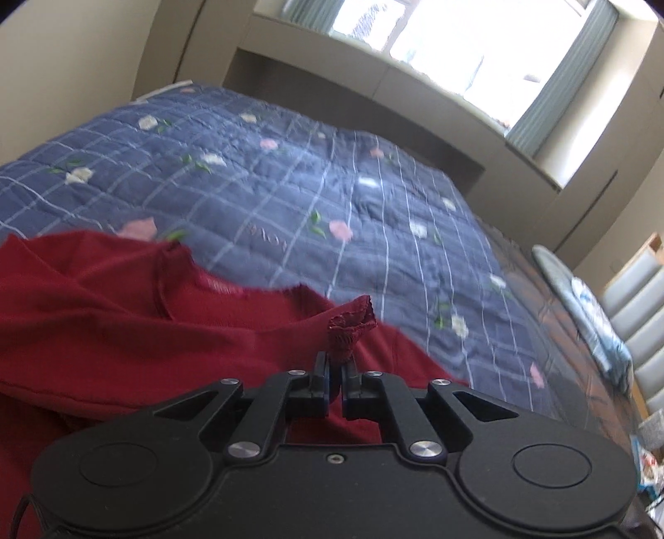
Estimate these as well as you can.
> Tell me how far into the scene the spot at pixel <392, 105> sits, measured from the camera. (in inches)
48.0 in from the camera.
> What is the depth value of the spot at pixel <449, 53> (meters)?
Close to 1.477 m.
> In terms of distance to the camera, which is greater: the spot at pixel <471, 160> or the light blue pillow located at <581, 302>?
The farther one is the spot at pixel <471, 160>.
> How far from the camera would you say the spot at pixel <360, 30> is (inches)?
About 57.3 in.
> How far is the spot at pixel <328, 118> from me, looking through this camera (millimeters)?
1631 mm or so.
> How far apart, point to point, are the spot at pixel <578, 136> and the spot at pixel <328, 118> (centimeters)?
I'd say 153.3 cm.
